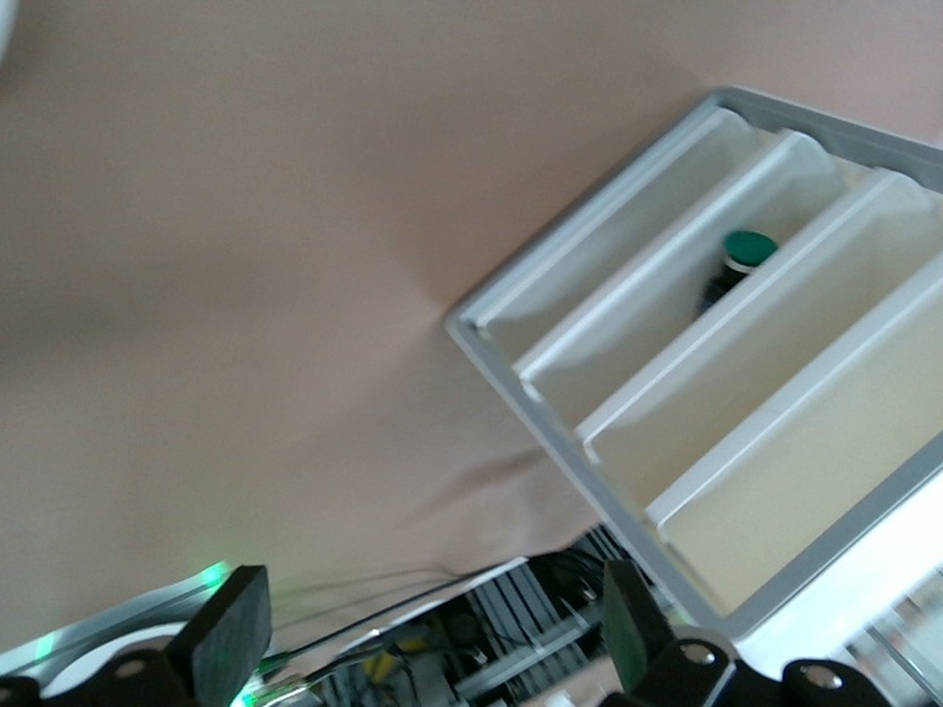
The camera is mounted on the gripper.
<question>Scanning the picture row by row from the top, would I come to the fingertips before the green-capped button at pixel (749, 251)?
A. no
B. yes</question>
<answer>A</answer>
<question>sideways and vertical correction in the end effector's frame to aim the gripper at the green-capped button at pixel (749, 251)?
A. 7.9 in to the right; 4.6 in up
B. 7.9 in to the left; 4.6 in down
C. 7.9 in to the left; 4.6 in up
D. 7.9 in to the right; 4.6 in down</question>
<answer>A</answer>
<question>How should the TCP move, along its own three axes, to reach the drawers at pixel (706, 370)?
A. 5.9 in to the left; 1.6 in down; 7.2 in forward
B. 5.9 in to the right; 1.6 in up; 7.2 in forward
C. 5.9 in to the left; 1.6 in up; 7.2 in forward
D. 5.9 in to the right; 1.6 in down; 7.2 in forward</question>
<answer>B</answer>
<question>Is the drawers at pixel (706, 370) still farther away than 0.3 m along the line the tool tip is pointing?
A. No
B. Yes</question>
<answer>A</answer>
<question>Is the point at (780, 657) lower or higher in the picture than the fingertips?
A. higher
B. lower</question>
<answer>B</answer>
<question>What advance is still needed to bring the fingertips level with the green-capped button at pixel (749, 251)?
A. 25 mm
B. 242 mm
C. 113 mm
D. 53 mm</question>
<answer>B</answer>
